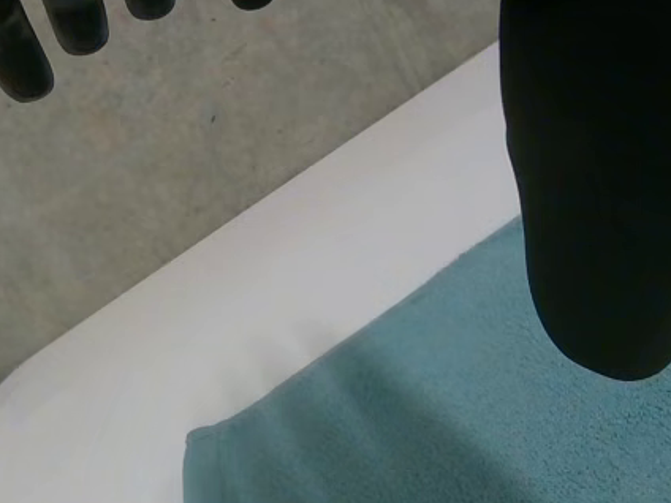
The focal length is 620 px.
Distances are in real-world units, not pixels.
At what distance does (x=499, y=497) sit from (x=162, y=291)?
44.2 centimetres

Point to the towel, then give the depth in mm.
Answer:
[527,495], 203 mm

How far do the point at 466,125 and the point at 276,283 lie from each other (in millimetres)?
221

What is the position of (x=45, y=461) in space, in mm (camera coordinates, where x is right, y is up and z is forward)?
(-203, -147, 417)

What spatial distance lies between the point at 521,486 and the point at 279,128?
0.52 meters

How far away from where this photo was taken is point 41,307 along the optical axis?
63.2cm

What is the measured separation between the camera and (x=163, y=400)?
1.318ft

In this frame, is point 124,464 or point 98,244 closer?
point 124,464

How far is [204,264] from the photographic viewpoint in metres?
0.59

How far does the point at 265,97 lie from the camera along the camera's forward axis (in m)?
0.65

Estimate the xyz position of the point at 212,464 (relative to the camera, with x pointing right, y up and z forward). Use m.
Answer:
(-0.061, -0.105, 0.303)

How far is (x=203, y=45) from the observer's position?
0.62 metres

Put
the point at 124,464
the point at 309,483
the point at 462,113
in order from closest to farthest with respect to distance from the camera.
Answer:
the point at 309,483 → the point at 124,464 → the point at 462,113

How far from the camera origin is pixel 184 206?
65.3 cm

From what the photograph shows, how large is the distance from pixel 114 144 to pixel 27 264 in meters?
0.15

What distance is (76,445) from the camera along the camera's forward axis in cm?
41.3

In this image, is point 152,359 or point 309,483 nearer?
point 309,483

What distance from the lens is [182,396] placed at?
1.294ft
